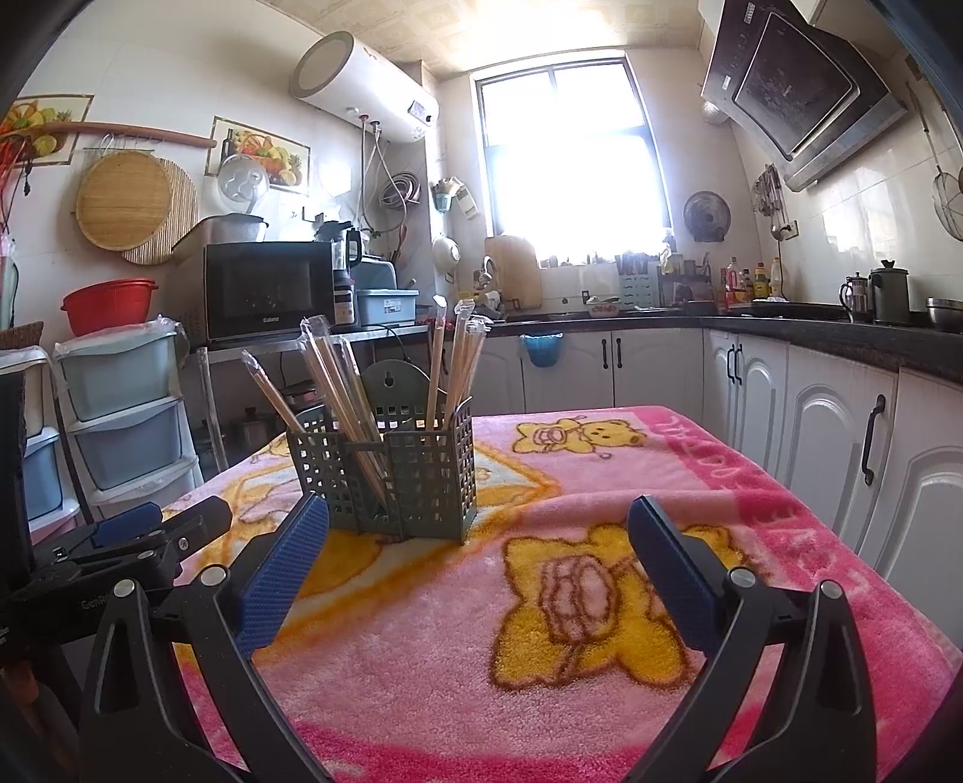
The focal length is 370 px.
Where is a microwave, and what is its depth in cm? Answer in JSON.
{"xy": [232, 292], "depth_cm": 78.6}
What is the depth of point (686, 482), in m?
0.365
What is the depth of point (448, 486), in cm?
31.3
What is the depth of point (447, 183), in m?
2.004
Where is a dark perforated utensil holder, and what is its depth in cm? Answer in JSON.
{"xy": [429, 488], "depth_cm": 31.6}
